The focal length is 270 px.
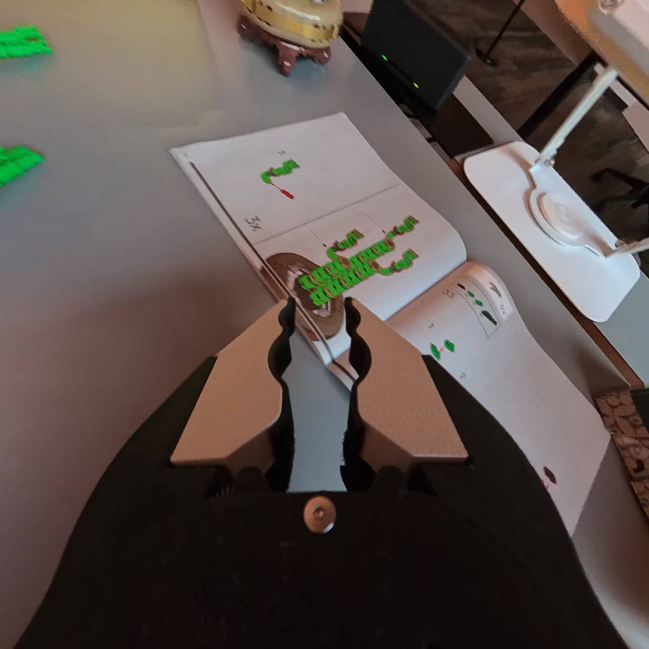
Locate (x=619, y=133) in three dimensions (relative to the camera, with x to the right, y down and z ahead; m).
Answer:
(2.761, -1.795, 2.552)

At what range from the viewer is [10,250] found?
0.493ft

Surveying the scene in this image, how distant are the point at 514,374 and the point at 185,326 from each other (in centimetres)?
25.1

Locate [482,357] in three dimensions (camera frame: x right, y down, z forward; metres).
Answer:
(0.128, 0.027, 0.221)

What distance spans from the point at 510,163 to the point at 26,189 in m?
0.46

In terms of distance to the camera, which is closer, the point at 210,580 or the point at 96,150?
the point at 210,580

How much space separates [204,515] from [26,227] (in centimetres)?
20.5

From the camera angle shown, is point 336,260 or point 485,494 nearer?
point 485,494

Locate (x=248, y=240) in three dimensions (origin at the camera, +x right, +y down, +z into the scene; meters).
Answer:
(-0.054, -0.060, 0.195)

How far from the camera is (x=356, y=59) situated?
0.33m

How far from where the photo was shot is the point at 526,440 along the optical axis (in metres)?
0.20

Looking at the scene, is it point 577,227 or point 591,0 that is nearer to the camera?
point 591,0

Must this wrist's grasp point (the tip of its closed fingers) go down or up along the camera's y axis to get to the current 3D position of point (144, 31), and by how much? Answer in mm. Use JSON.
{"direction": "up", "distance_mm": 244}

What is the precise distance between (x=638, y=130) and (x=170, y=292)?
14.639 feet

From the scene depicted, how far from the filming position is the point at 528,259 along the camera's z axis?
0.948 ft

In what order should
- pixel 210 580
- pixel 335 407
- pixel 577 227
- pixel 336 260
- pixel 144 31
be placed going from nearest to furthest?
1. pixel 210 580
2. pixel 335 407
3. pixel 336 260
4. pixel 144 31
5. pixel 577 227

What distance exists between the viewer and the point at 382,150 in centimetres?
27.8

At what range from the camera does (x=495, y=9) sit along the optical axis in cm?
278.8

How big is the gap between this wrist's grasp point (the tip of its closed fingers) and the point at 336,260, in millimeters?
66

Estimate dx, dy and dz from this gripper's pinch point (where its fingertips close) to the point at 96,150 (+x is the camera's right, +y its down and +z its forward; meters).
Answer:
(-0.155, -0.106, 0.033)

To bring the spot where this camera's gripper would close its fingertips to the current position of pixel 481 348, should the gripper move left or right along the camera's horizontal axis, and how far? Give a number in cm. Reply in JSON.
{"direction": "right", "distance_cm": 13.0}

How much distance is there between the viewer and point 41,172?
17.0cm

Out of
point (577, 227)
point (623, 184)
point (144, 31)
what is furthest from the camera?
point (623, 184)

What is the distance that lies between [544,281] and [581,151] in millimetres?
2938

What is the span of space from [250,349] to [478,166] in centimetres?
35.4

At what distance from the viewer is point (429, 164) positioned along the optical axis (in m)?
0.29

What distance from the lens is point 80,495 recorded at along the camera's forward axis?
124 millimetres
